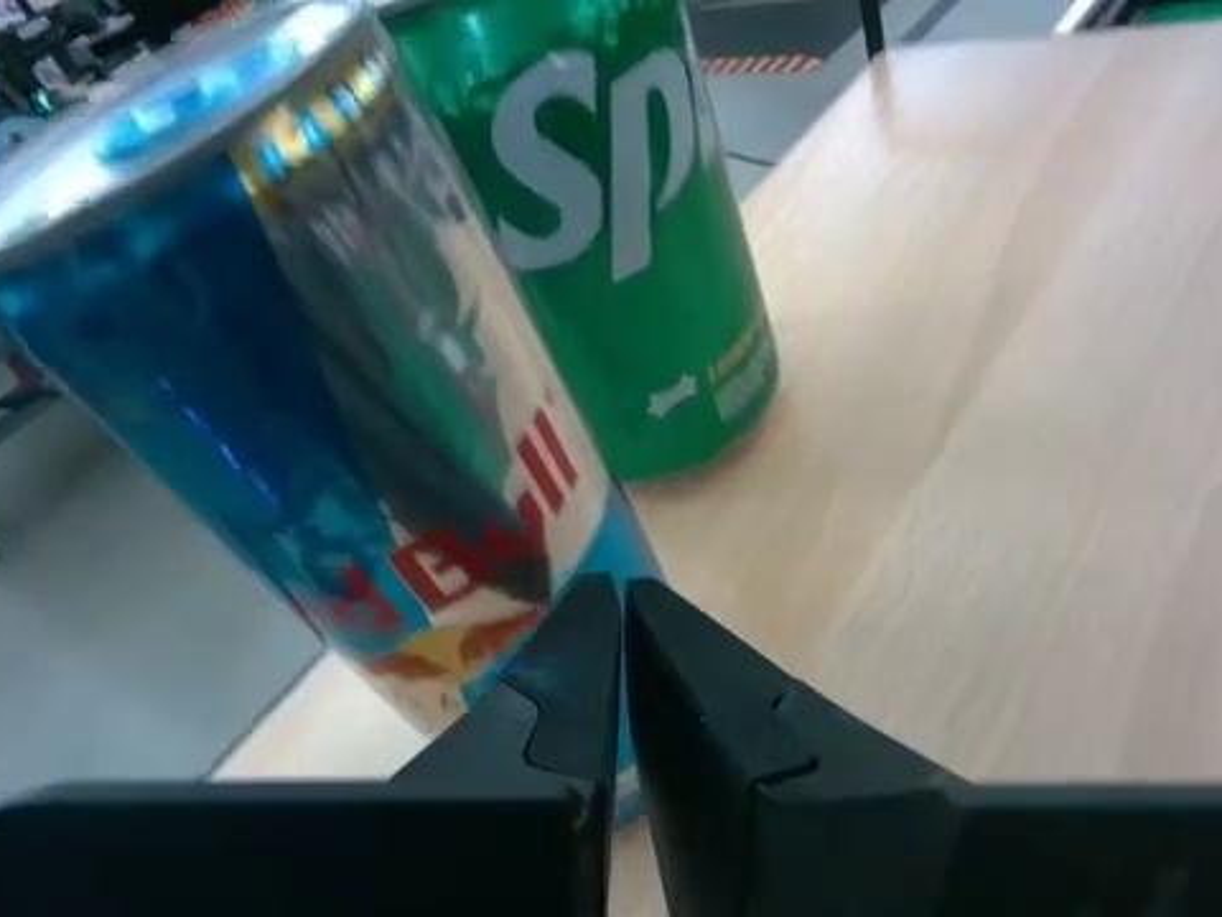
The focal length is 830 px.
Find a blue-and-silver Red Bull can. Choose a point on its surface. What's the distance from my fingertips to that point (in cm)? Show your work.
Where the fingertips would meet: pixel (621, 610), depth ≈ 11.0 cm
Blue-and-silver Red Bull can: pixel (222, 253), depth ≈ 7.7 cm
Ahead = object depth - fingertip depth = 7.7 - 11.0 = -3.3 cm
Right of the fingertips ≈ -4.0 cm
Down from the fingertips ≈ -3.9 cm
Total distance = √(ahead² + right² + down²) = √((-3.3)² + (-4.0)² + (-3.9)²) = 6.5 cm
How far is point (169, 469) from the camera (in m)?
0.093
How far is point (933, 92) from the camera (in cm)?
28.4
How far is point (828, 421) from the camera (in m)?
0.201
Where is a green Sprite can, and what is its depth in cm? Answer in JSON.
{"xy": [563, 87], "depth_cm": 13.7}
